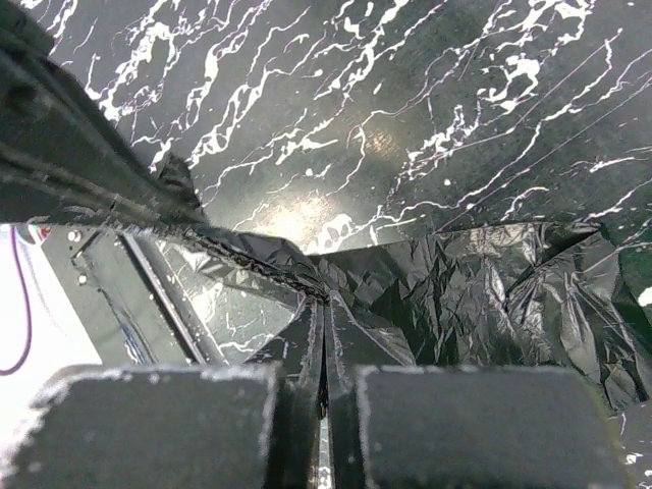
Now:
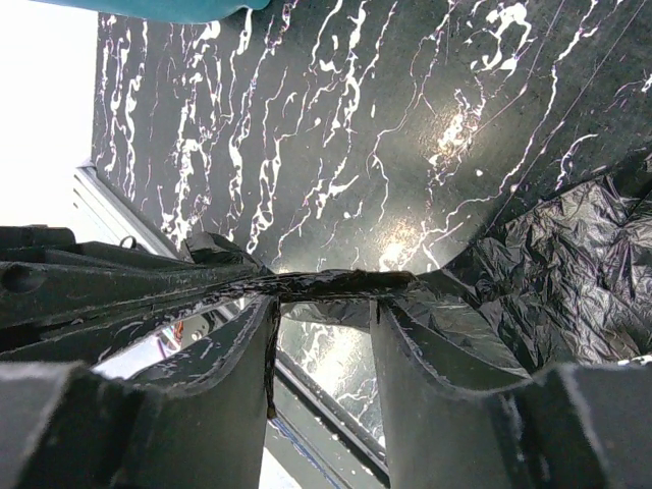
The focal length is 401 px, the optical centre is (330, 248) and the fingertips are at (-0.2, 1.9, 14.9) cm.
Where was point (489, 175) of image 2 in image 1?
[454, 188]
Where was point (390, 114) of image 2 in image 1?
[392, 99]
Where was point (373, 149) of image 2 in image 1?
[362, 122]
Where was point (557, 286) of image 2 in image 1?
[471, 299]
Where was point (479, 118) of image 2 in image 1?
[466, 137]
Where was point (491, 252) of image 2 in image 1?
[430, 252]
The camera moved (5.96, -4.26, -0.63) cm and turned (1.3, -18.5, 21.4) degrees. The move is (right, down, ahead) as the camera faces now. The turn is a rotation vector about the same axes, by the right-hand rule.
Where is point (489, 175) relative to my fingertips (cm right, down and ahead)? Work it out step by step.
Match in image 1: (454, 188)
Lens distortion: small
With the camera's turn undone = (454, 188) rotated by (-1.3, 18.5, -21.4) degrees = (577, 114)
Parallax in x = 577 − 489 = 88 px
Pixels from centre = 577 − 330 = 247 px
Depth = (focal length × move right − pixels from centre × move ahead) ÷ parallax = (401 × 5.96 − 247 × (-0.63)) ÷ 88 = (2389.96 − (-155.61)) ÷ 88 = 2545.57 ÷ 88 = 28.9 cm
Right of the camera = (x − centre x) × depth ÷ focal length = (489 − 330) × 28.9 ÷ 401 = 11.5 cm
Down from the camera = (y − centre y) × depth ÷ focal length = (175 − 248) × 28.9 ÷ 401 = -5.3 cm
From the fingertips = (right, down, depth) − fingertips = (11.5, -5.3, 28.9) − (-0.2, 1.9, 14.9) = (11.7, -7.2, 14.0) cm
Would the fingertips close on that exact spot? no
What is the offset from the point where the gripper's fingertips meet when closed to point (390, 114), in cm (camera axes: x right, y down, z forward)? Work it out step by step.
Match in image 1: (392, 99)
Lens distortion: small
With the camera's turn undone = (392, 99) rotated by (-1.3, 18.5, -21.4) degrees = (467, 59)
Parallax in x = 467 − 390 = 77 px
Pixels from centre = 467 − 330 = 137 px
Depth = (focal length × move right − pixels from centre × move ahead) ÷ parallax = (401 × 5.96 − 137 × (-0.63)) ÷ 77 = (2389.96 − (-86.31)) ÷ 77 = 2476.27 ÷ 77 = 32.2 cm
Right of the camera ≈ 4.9 cm
Down from the camera ≈ -10.9 cm
From the fingertips = (right, down, depth) − fingertips = (4.9, -10.9, 32.2) − (-0.2, 1.9, 14.9) = (5.1, -12.8, 17.3) cm
Would the fingertips close on that exact spot? no
